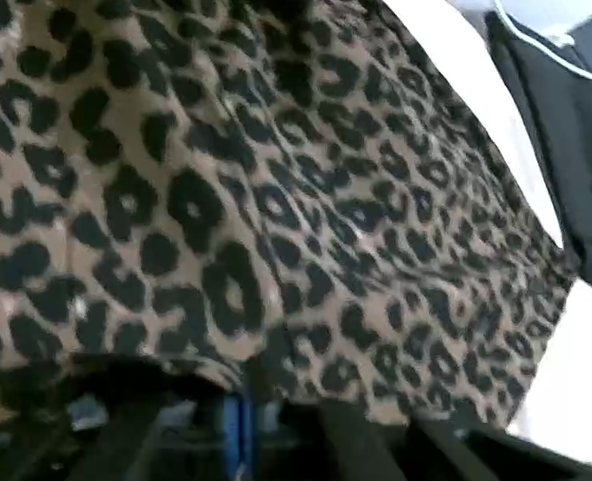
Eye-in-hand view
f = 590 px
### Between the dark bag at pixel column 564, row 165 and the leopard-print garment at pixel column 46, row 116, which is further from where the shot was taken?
The farther one is the dark bag.

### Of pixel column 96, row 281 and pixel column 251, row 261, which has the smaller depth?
pixel column 96, row 281

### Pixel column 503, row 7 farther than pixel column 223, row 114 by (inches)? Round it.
13 in behind.

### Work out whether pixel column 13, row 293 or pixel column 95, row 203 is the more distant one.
Pixel column 95, row 203 is farther.

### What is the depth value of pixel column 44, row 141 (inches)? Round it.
I'd say 8 in.

